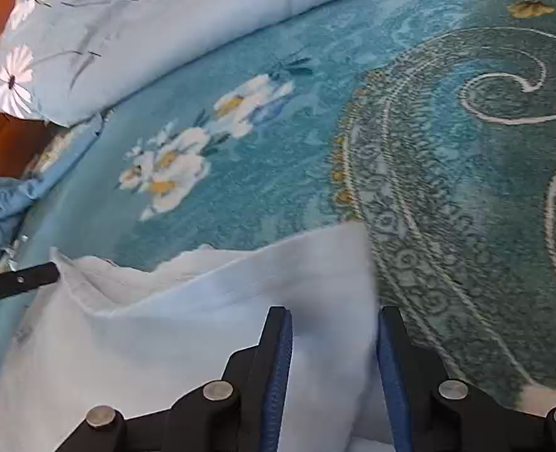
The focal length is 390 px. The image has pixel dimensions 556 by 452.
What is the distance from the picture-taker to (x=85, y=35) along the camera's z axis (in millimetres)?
679

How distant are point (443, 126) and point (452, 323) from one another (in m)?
0.100

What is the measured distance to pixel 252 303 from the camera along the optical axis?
0.501 feet

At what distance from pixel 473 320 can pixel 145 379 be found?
6.10 inches

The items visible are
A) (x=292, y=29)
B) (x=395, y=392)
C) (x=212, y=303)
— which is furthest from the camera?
(x=292, y=29)

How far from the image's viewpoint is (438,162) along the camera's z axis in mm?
162

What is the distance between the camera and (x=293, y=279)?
142mm

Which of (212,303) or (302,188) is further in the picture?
(302,188)

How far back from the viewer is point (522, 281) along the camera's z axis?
112mm

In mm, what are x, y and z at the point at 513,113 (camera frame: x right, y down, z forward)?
(109, -53, 150)

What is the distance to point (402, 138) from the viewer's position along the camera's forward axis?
184 mm

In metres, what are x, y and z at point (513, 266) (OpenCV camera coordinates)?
(0.082, 0.015, 0.117)

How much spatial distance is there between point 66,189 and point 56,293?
0.935 feet

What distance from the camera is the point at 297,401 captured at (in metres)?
0.127

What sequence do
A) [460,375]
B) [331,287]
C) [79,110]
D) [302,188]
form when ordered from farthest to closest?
1. [79,110]
2. [302,188]
3. [331,287]
4. [460,375]

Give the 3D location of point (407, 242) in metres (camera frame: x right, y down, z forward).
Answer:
(0.052, 0.007, 0.150)

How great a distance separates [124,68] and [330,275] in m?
0.558

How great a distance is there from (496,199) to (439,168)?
0.033m

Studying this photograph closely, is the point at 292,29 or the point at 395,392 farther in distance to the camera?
the point at 292,29

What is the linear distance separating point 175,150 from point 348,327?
269 mm

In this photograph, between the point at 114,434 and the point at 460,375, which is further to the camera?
the point at 460,375

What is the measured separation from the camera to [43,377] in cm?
23.8

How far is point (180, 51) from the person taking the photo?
0.464 meters
